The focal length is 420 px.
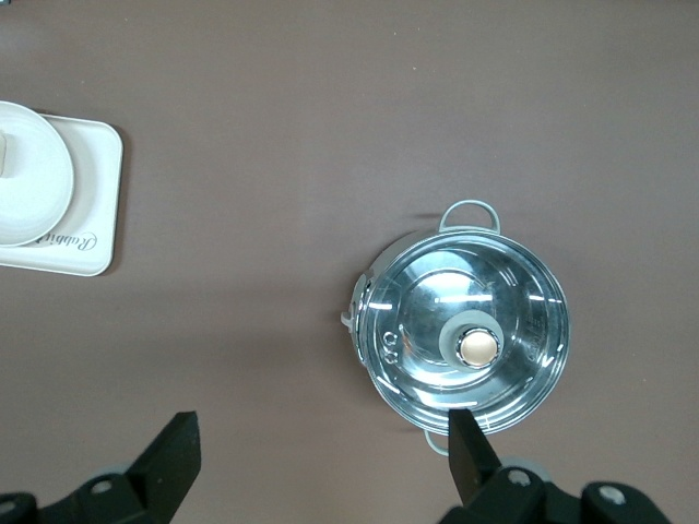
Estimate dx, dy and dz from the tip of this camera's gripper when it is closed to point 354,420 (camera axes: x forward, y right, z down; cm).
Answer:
(46.5, 1.4, 17.4)

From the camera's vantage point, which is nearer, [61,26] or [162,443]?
[162,443]

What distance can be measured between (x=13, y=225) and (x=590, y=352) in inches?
33.76

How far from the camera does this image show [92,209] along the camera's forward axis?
598mm

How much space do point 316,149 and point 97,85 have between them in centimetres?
32.0

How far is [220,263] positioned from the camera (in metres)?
0.610

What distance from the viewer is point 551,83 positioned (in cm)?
58.9

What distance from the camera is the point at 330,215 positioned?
0.604m

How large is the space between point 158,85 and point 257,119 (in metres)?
0.146

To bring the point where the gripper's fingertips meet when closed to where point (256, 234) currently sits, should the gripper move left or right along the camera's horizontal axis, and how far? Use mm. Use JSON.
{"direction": "left", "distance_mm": 127}

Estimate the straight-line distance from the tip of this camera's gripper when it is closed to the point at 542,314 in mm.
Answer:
415

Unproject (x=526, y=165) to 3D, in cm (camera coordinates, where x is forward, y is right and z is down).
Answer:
(59.8, 24.8, -14.0)

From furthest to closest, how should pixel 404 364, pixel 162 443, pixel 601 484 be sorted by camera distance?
pixel 404 364, pixel 162 443, pixel 601 484

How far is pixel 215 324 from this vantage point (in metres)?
0.617

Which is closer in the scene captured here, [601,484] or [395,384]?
[601,484]

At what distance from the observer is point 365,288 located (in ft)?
1.686

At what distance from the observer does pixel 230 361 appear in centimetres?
62.1

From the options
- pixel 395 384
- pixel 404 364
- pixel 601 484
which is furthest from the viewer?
pixel 404 364

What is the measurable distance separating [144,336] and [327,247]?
300 mm

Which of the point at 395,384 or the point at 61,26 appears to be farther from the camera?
the point at 61,26

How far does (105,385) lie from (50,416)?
0.097 m

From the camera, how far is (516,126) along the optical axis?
594 mm

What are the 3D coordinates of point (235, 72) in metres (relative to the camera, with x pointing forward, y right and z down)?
(0.588, -0.164, -0.268)

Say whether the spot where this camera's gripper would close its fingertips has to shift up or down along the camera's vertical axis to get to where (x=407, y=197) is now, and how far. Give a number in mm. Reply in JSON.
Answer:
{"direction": "up", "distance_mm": 155}

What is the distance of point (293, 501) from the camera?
2.095 ft

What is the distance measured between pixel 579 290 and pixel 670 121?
269mm

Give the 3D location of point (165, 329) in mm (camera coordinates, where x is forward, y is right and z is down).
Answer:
(617, -274, 96)
